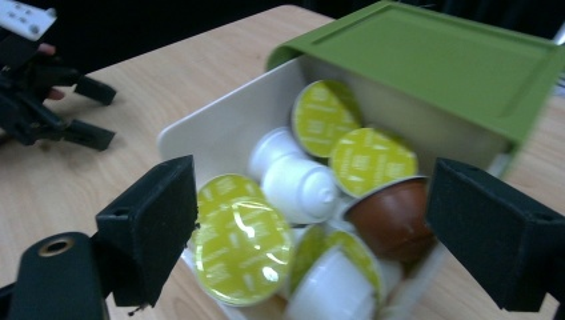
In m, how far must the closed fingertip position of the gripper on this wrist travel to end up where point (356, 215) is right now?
0.061

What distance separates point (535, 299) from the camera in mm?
64

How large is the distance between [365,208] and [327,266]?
36 millimetres

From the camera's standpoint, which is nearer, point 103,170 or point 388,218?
point 388,218

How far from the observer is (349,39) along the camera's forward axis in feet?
0.662

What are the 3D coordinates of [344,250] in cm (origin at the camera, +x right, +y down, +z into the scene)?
(3.5, 5.1, 16.4)

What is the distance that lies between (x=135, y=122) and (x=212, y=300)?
0.238 m

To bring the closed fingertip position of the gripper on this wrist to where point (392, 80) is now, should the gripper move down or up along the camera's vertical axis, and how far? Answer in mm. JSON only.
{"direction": "up", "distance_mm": 50}

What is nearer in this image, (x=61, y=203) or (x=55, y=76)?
(x=61, y=203)

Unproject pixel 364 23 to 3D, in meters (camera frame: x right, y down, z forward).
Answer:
(0.064, -0.105, 0.223)

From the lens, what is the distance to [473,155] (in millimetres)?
160

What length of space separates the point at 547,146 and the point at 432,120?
9.27 inches

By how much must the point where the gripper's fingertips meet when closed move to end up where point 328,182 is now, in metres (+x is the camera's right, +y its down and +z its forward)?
(0.020, 0.007, 0.069)

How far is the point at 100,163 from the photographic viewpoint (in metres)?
0.295

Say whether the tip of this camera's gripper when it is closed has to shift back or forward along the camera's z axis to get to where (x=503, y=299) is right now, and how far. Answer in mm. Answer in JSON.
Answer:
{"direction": "back", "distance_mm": 47}

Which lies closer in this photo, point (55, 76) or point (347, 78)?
point (347, 78)

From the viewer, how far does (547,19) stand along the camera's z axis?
61.92 inches

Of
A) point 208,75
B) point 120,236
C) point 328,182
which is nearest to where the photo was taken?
point 120,236

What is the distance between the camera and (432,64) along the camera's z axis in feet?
0.576

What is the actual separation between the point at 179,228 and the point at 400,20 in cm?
22.9

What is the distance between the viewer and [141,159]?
11.79 inches

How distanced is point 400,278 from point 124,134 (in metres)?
0.311

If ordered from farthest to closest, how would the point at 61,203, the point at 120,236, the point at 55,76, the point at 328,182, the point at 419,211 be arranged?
the point at 55,76 → the point at 61,203 → the point at 328,182 → the point at 419,211 → the point at 120,236

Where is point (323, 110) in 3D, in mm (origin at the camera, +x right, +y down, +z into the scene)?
(28, -34, 197)

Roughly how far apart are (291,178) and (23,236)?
0.755 ft

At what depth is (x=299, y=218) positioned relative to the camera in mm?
181

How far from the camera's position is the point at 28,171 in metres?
0.287
